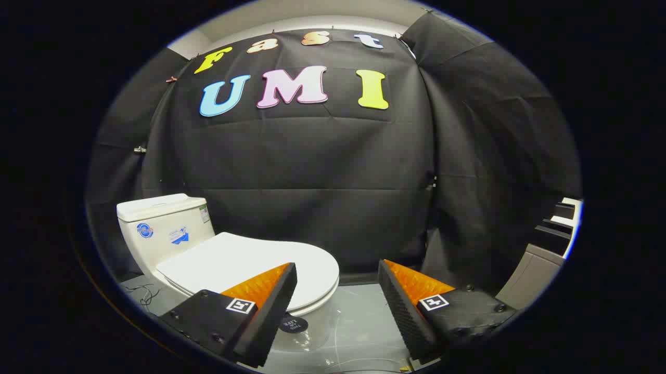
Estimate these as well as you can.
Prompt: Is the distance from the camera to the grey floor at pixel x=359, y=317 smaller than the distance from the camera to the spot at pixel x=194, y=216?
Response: No

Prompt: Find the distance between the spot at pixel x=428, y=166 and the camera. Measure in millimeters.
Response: 812

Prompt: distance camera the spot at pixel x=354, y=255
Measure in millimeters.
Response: 824

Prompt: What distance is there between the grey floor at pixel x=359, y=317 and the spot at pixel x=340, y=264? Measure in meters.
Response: 0.365

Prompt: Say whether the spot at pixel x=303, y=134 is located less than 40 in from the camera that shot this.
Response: Yes

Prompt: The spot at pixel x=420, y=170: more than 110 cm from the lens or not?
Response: No

